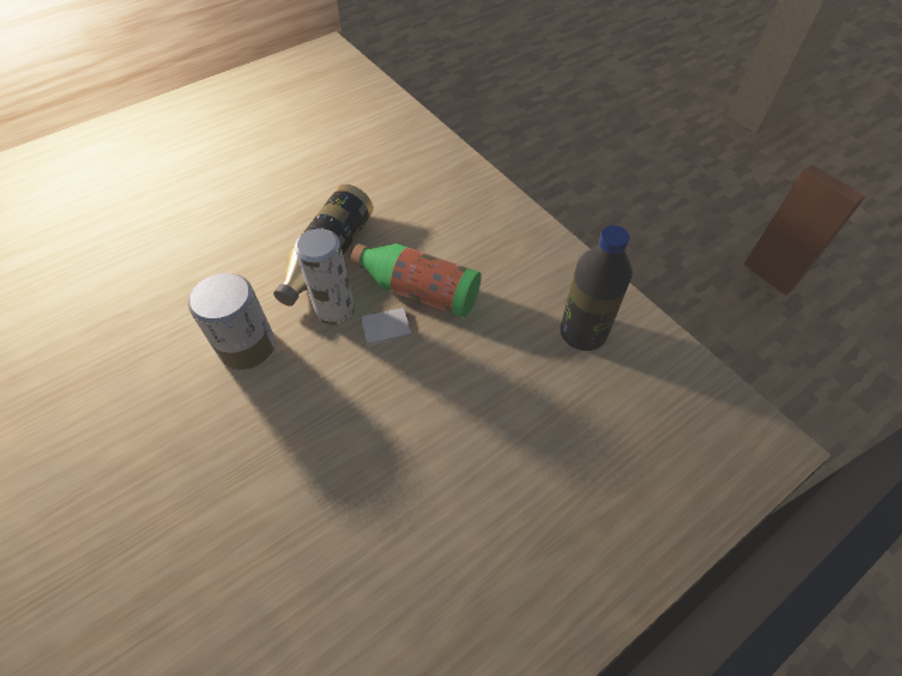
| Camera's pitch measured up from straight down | 34° |
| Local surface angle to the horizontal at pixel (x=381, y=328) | 0° |
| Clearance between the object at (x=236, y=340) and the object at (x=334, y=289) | 6.1 cm |
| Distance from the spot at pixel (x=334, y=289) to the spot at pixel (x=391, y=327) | 9.3 cm |
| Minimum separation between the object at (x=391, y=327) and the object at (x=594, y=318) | 19.8 cm |
